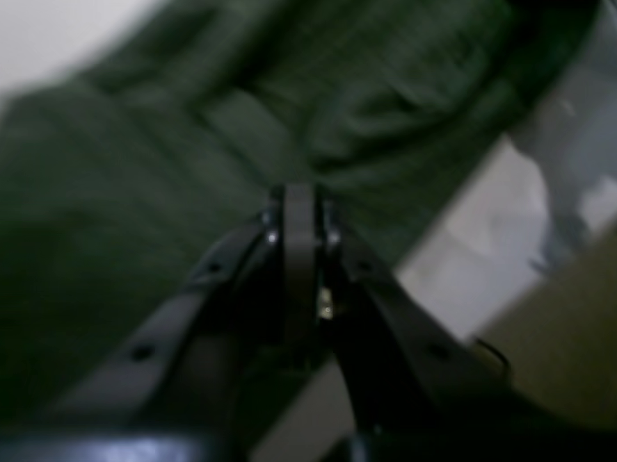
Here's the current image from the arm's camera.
Question: Work out how far pixel <226, 174> is from the t-shirt seen at <135, 203>.
1. 1.0 cm 2. 1.7 cm 3. 4.7 cm 4. 2.8 cm
Answer: 3.

Question: Report the point-to-point distance between pixel <289, 449> and pixel <605, 94>.
1. 26.0 cm 2. 8.0 cm 3. 17.5 cm 4. 11.8 cm
Answer: 1.

Question: How far is it from pixel <201, 53> over to pixel <32, 304>?
1. 15.0 cm 2. 9.3 cm
Answer: 1.

Question: Is the t-shirt seen at <135, 203> less than 24 cm away from where the picture was taken?
1. No 2. Yes
Answer: 2.

Question: How far is pixel <32, 304> from where the picture was taken?
1. 29.1 cm 2. 18.1 cm
Answer: 2.

Question: What's the range from the camera to pixel <201, 53>?
1. 36.4 cm 2. 18.5 cm 3. 9.4 cm
Answer: 2.

